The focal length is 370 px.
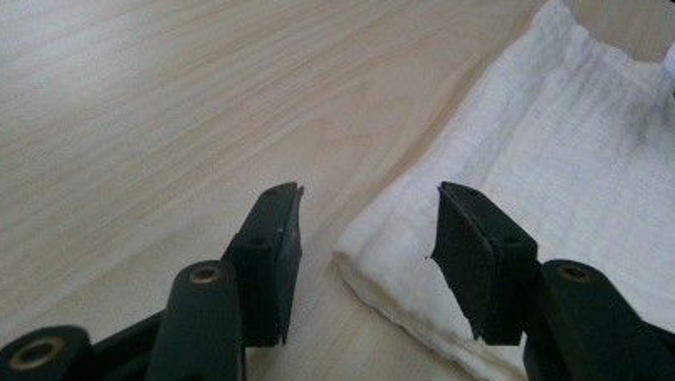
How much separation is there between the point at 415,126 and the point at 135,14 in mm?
154

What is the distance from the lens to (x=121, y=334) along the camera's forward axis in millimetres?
63

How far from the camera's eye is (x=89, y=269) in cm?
11.6

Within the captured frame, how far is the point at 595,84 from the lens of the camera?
25.5 centimetres

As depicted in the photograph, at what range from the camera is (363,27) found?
0.225 metres

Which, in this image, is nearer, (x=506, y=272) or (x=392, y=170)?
(x=506, y=272)

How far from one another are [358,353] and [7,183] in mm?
133

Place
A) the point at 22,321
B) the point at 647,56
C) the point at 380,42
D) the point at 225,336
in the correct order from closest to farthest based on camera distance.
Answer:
1. the point at 225,336
2. the point at 22,321
3. the point at 380,42
4. the point at 647,56

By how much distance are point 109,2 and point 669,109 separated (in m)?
0.361

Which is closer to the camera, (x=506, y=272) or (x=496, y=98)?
(x=506, y=272)

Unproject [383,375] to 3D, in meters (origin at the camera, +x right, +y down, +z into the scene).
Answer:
(0.015, 0.062, 0.121)

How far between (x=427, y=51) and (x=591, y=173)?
118 millimetres

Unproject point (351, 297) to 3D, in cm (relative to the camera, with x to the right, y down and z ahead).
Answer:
(0.5, 3.9, 13.2)

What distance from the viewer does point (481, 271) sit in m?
0.076

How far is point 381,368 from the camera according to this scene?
12.2 centimetres

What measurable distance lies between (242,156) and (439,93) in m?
0.120

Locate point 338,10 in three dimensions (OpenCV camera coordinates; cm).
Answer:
(0.1, -11.3, 22.8)

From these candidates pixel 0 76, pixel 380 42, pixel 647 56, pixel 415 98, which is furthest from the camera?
pixel 647 56

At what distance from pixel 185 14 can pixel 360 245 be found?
15.7 centimetres

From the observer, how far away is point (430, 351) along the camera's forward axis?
129mm

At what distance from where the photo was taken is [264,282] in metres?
0.073

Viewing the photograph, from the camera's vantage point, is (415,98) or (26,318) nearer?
(26,318)

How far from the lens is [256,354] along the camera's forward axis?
114mm
